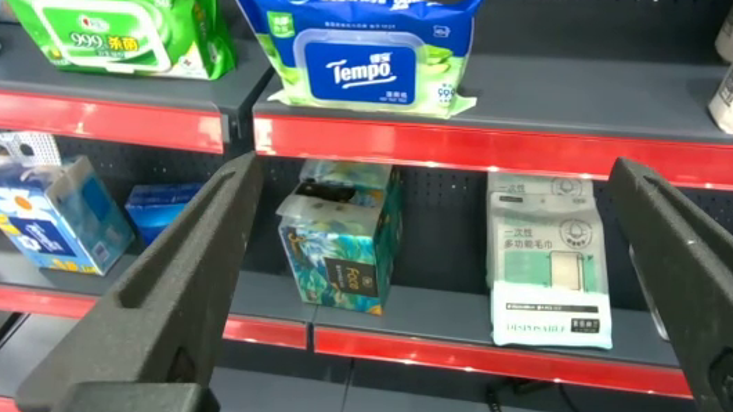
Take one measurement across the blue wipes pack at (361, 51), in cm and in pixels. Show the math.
Real size ≈ 18.0 cm
Edges: (262, 48), (467, 55)
Apparent size = √((467 - 262)² + (55 - 48)²) = 205 px
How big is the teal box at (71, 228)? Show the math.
Real size ≈ 20.4 cm
Edges: (18, 163), (107, 271)
Apparent size = √((107 - 18)² + (271 - 163)²) = 140 px
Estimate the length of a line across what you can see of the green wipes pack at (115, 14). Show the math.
Real size ≈ 19.5 cm
Edges: (14, 12), (221, 18)
Apparent size = √((221 - 14)² + (18 - 12)²) = 207 px
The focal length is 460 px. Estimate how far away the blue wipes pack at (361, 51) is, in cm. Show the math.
Depth = focal length · real size / apparent size = 460 · 18.0 / 205 = 40.4 cm
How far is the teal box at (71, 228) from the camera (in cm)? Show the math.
Depth = focal length · real size / apparent size = 460 · 20.4 / 140 = 67.0 cm
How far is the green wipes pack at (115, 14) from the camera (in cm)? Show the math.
Depth = focal length · real size / apparent size = 460 · 19.5 / 207 = 43.3 cm
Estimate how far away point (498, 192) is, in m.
0.741
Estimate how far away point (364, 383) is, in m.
0.973
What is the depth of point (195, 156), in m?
0.803
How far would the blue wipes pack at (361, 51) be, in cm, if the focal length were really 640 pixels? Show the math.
Depth = focal length · real size / apparent size = 640 · 18.0 / 205 = 56.2 cm
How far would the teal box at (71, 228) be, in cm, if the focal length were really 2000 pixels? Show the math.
Depth = focal length · real size / apparent size = 2000 · 20.4 / 140 = 291.4 cm
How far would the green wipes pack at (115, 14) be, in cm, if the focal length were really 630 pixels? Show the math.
Depth = focal length · real size / apparent size = 630 · 19.5 / 207 = 59.3 cm
